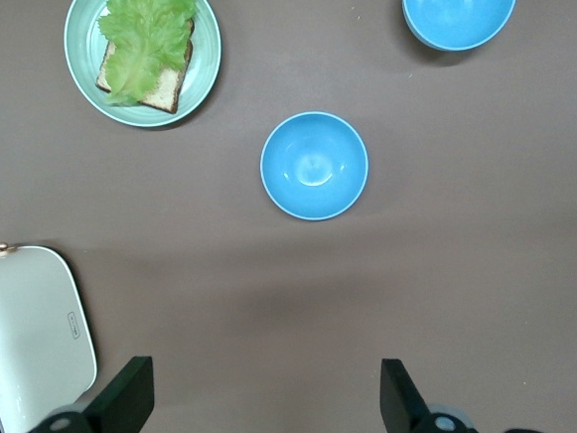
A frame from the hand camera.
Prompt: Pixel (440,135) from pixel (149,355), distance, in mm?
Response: The distance is about 528 mm.

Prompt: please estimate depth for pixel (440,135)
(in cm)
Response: I'd say 52.1 cm.

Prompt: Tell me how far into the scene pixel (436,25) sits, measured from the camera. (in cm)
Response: It's roughly 49.5 cm from the lens.

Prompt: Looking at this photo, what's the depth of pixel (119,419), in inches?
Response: It's 4.8 in away.

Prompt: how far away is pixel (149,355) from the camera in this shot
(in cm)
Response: It's about 57.7 cm away.

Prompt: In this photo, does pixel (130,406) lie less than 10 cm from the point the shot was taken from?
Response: No

